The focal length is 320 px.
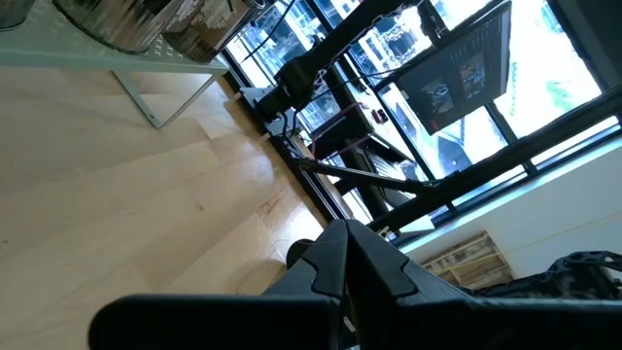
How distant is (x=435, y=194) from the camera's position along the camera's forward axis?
0.648 meters

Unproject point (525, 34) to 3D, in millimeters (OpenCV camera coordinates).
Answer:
(1901, -1292, 2798)

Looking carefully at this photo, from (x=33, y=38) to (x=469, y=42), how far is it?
1.056m

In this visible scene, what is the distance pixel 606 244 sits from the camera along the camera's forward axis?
267.1 centimetres

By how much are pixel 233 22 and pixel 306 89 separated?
33.4cm

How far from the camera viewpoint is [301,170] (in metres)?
0.721

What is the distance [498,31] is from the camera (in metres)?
0.958

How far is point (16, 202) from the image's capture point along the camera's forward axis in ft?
0.847

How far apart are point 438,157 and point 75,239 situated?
3.364 m

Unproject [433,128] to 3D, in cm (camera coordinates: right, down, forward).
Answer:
(55.9, -23.0, 146.2)

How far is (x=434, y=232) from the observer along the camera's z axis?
3.484 meters

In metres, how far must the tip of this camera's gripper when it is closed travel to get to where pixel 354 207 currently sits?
0.839

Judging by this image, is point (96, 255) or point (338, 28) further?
point (338, 28)

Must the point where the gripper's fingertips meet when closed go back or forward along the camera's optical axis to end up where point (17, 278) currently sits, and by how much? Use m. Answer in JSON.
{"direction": "forward", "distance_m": 0.124}

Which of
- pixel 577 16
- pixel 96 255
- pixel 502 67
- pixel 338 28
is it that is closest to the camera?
pixel 96 255

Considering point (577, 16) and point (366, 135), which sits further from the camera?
point (577, 16)

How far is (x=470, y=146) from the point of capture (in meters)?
3.150

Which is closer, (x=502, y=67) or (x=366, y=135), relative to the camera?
(x=366, y=135)

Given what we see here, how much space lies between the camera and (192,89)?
0.571 m

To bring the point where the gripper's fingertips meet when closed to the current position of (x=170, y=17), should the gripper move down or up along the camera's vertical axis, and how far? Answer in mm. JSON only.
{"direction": "up", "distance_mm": 147}

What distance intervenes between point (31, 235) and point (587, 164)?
369.1cm

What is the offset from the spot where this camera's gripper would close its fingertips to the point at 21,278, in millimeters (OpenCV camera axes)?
(-231, 57, 126)

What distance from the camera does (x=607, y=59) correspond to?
8.540 feet

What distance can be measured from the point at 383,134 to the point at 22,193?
1.037 m

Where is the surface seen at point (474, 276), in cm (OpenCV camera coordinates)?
(164.9, 101.1, 320.5)

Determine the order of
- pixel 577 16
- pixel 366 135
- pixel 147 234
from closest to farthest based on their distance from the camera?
pixel 147 234 < pixel 366 135 < pixel 577 16

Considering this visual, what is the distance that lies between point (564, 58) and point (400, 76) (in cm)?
268.4
